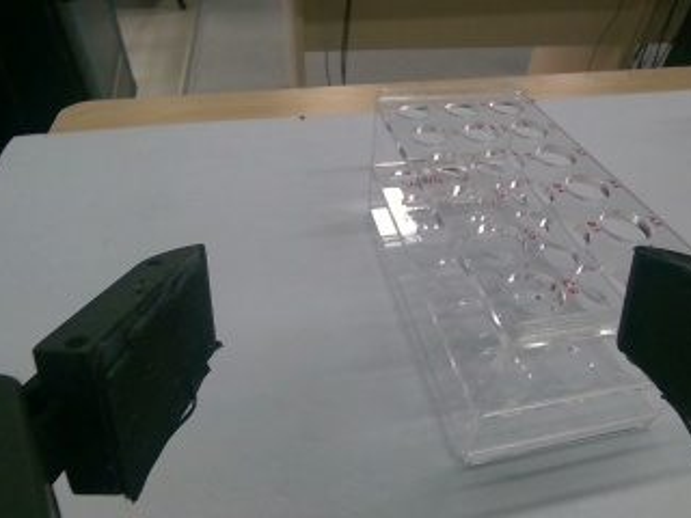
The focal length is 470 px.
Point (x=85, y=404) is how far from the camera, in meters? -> 0.063 m
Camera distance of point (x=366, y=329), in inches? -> 8.4 in
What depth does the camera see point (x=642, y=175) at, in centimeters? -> 31.4 cm
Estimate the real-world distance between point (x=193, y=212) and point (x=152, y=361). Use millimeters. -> 216 mm
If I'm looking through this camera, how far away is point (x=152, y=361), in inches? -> 2.8 in
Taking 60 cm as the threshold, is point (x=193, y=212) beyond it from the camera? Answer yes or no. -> no
